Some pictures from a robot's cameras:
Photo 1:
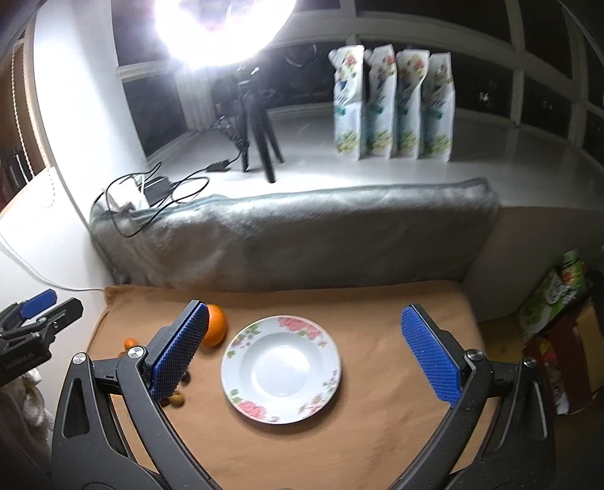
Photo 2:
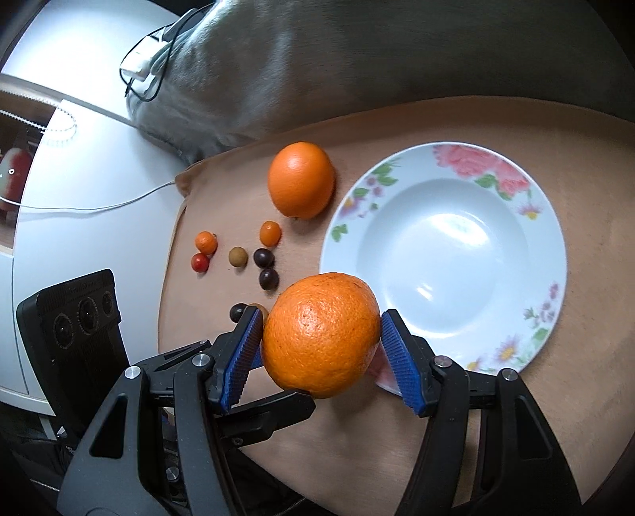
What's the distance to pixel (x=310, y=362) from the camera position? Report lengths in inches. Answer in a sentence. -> In this image, the depth of pixel (x=310, y=362) is roughly 3.8 in.
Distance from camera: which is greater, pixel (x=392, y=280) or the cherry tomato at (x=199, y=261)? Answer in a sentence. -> Looking at pixel (x=392, y=280) and the cherry tomato at (x=199, y=261), the one further back is the cherry tomato at (x=199, y=261).
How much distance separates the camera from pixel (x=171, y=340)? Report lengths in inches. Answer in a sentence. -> From where the picture was taken, pixel (x=171, y=340) is about 15.9 in away.
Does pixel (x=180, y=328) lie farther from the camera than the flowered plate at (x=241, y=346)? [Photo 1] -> Nope
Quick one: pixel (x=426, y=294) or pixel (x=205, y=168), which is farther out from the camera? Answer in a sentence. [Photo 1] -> Of pixel (x=205, y=168) and pixel (x=426, y=294), the camera is farther from pixel (x=205, y=168).
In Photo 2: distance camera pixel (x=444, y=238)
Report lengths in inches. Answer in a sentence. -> The distance between the camera and pixel (x=444, y=238) comes out to 6.5 in.
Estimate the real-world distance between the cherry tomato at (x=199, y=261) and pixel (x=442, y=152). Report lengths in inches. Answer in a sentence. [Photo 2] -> The segment joining the cherry tomato at (x=199, y=261) and pixel (x=442, y=152) has a length of 13.9 in.
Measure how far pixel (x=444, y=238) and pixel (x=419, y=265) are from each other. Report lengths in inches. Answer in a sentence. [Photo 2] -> The straight-line distance between pixel (x=444, y=238) and pixel (x=419, y=265) is 1.1 in.
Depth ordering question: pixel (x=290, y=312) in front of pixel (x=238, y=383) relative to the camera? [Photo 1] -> Nope
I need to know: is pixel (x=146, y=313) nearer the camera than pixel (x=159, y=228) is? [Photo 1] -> Nope
